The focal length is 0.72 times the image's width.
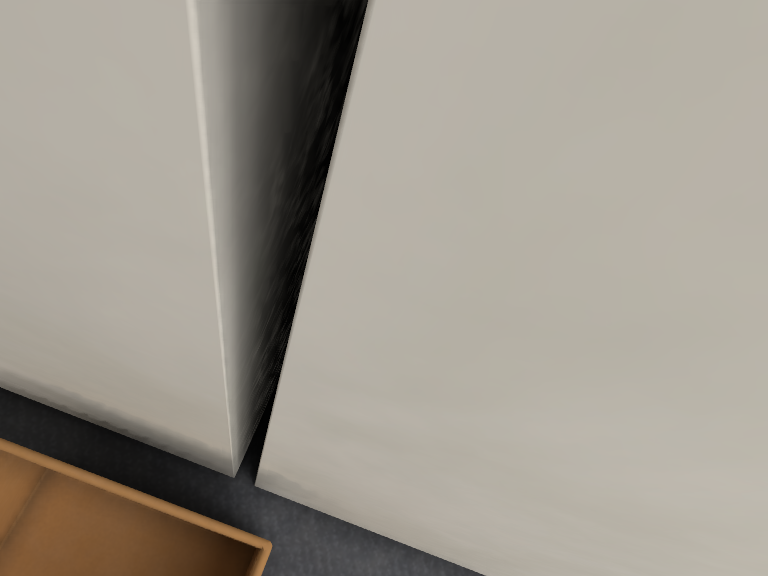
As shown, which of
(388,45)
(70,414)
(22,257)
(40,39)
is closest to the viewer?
(388,45)

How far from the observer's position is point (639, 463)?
0.296 meters

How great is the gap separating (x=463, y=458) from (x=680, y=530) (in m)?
0.151

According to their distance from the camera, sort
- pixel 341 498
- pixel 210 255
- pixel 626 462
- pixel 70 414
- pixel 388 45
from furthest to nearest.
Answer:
1. pixel 70 414
2. pixel 341 498
3. pixel 626 462
4. pixel 210 255
5. pixel 388 45

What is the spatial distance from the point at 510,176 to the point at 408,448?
0.322m

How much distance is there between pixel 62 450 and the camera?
1020mm

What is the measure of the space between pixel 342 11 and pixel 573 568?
2.150ft

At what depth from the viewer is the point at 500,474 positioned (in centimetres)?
40.7

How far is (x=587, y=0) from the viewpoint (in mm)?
102

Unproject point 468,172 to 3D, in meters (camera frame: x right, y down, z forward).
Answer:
(0.023, -0.031, 0.150)

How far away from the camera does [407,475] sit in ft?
1.701

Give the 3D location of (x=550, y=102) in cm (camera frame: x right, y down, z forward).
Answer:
(3.7, -4.1, 12.3)

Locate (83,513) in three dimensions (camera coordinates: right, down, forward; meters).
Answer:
(-0.524, 0.393, 0.977)

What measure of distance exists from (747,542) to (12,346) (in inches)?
27.47

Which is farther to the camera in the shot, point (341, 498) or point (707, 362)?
point (341, 498)

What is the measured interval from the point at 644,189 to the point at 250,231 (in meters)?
0.212

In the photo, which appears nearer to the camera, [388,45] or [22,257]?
[388,45]

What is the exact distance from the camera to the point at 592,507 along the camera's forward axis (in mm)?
403

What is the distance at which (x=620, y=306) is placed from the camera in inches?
7.10

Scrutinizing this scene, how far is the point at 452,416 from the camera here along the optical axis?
33.0cm

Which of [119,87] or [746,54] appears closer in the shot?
[746,54]

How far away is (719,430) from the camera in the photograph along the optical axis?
233 millimetres

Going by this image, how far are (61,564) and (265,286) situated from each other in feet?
2.689
